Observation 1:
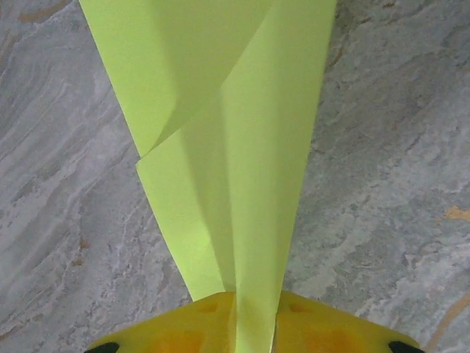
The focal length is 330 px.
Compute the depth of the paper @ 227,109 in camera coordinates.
0.102 m
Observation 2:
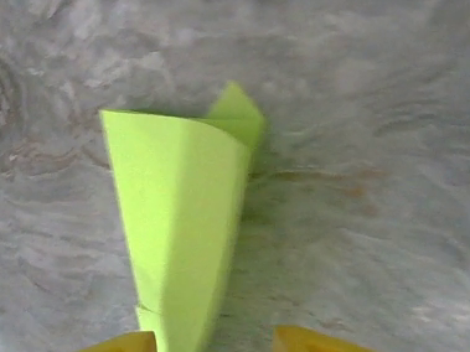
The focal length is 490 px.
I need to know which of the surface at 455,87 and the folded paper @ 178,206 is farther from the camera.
the folded paper @ 178,206
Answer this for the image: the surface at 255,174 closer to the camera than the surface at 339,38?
no
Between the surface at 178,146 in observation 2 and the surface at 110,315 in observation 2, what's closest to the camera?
the surface at 178,146 in observation 2
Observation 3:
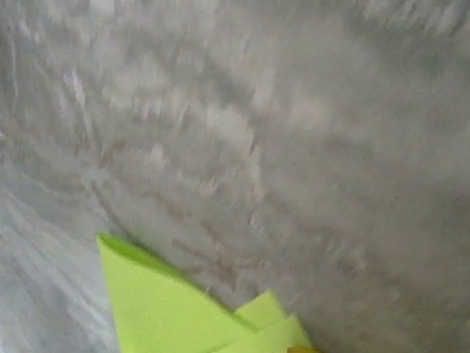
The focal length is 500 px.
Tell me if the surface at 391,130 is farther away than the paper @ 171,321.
no
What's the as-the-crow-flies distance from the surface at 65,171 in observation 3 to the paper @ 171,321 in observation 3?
0.061 m
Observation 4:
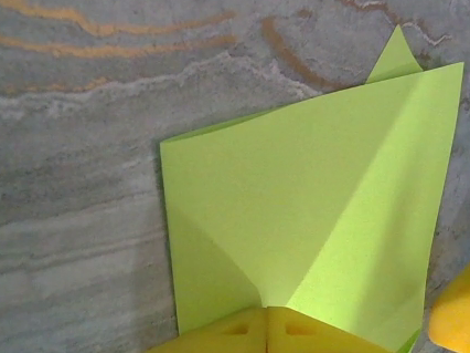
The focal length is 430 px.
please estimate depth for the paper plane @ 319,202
0.095 m
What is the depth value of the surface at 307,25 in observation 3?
0.068 m
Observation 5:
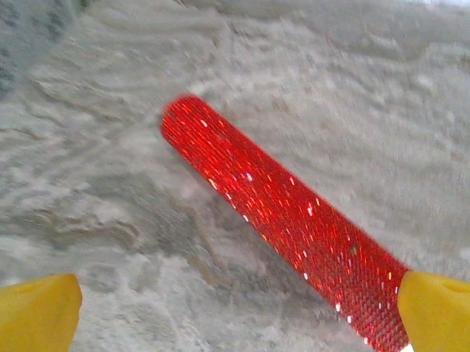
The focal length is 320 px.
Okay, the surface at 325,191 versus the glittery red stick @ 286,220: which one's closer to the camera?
the glittery red stick @ 286,220
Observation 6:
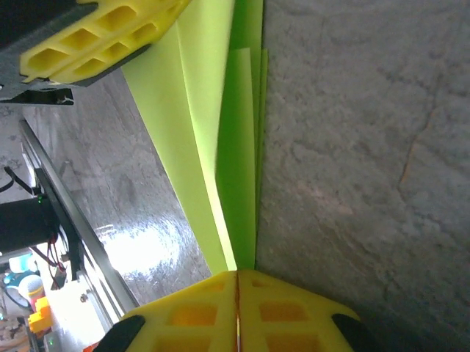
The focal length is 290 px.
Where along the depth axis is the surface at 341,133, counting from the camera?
0.064 m
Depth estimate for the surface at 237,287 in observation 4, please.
0.085 m
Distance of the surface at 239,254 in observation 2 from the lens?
0.179 m
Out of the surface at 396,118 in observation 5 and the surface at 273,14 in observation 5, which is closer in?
the surface at 396,118 in observation 5
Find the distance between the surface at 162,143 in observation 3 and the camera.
0.108 m
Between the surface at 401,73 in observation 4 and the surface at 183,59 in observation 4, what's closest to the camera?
the surface at 183,59 in observation 4
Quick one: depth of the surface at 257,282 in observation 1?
0.094 m
